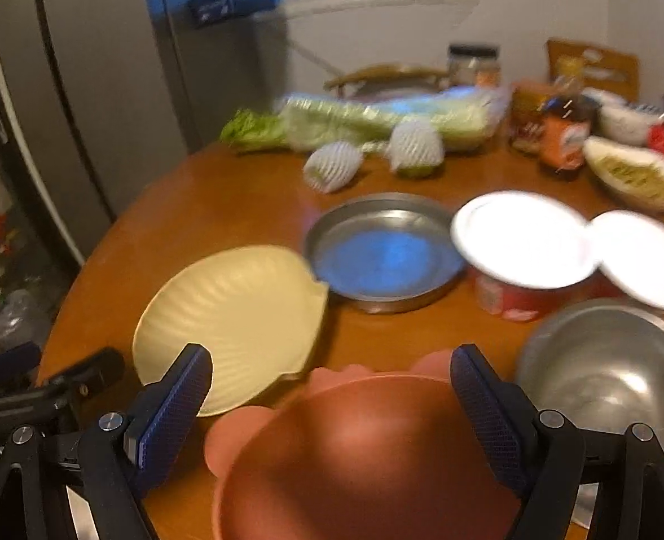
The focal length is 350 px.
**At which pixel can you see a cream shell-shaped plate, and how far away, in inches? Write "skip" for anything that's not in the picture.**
(233, 302), 10.7 in

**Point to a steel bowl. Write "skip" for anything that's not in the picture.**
(617, 381)

